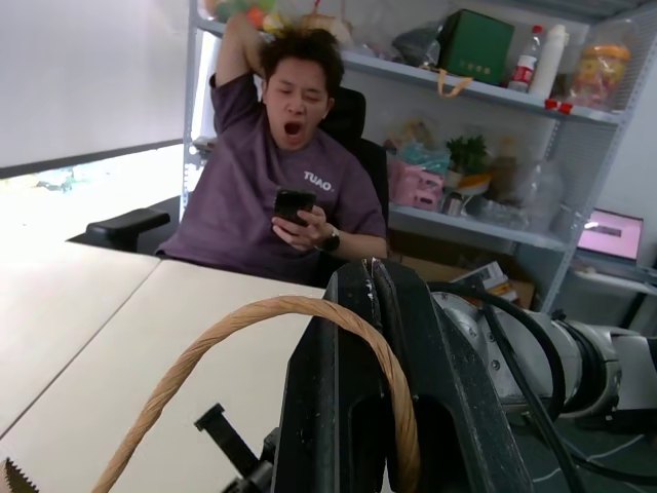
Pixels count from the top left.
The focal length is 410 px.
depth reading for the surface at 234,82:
959 mm
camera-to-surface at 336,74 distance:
928 mm
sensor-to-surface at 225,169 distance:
966 mm
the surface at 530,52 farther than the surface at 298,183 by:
421 mm
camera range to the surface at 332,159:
1046 mm
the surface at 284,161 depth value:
998 mm
